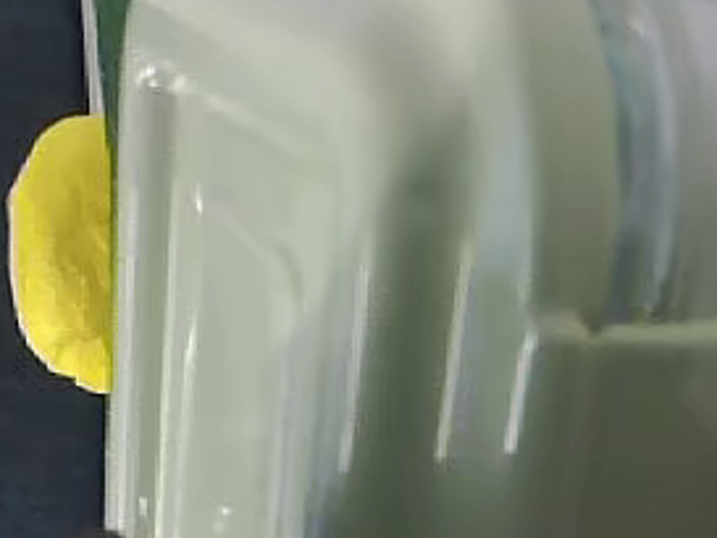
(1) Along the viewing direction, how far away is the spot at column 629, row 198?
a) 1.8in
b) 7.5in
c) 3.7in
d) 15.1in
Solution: c) 3.7in
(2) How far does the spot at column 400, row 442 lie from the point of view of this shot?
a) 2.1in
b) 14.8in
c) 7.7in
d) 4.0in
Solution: d) 4.0in
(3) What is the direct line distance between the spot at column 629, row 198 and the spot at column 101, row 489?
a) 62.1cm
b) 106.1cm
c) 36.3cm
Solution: c) 36.3cm
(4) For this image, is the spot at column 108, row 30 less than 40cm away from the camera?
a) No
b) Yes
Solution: b) Yes
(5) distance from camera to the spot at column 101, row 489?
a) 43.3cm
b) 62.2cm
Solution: a) 43.3cm
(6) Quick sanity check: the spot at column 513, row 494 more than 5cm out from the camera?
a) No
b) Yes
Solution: b) Yes
